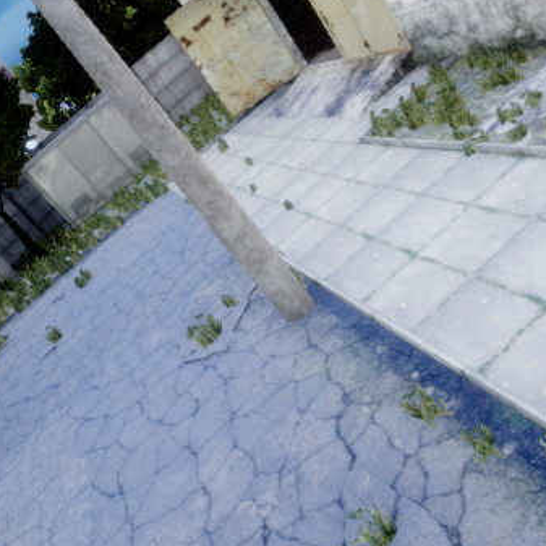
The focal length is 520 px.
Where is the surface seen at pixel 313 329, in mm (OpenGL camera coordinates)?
(508, -751, -7137)

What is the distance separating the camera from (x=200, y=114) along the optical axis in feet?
75.5

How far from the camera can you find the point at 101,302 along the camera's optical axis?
13091 millimetres

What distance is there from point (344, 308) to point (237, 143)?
10964 millimetres

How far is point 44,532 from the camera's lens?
7.20 metres

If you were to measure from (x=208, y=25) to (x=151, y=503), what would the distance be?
14609 millimetres

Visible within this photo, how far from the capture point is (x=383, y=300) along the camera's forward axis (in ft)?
22.2

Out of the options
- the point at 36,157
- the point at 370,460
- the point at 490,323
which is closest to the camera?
the point at 370,460

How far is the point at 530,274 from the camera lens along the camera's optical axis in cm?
574

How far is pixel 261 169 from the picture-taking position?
13.4 m

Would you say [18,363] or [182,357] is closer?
[182,357]

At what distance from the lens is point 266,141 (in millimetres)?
14931

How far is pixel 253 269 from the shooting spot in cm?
703

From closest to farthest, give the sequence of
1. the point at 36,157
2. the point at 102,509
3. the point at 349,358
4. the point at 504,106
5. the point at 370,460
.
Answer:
the point at 370,460, the point at 349,358, the point at 102,509, the point at 504,106, the point at 36,157

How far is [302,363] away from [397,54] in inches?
348

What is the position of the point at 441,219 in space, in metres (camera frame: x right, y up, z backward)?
(2.24, 0.74, -7.33)

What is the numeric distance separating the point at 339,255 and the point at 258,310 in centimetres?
153

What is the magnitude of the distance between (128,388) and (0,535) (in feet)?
9.50

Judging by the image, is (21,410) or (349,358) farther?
(21,410)

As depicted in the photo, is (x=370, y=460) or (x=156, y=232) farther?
(x=156, y=232)

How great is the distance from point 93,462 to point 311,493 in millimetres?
4119

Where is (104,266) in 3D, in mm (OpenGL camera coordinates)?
(-5188, 211, -15353)

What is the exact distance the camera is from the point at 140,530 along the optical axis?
6.16 metres
